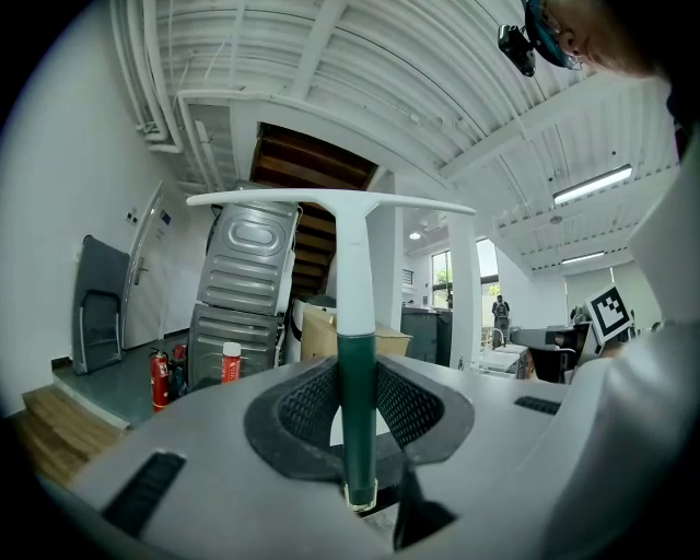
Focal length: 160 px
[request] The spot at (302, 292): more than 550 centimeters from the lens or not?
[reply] No.
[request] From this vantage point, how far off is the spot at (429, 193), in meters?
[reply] Roughly 1.729 meters from the viewpoint.
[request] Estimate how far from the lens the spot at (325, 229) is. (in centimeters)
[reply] I'd say 205.8 centimeters.
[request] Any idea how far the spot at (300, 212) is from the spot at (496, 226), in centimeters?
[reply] About 338.0 centimeters.
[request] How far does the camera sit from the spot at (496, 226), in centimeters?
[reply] 244.7 centimeters from the camera.
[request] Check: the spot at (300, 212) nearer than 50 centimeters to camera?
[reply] No.
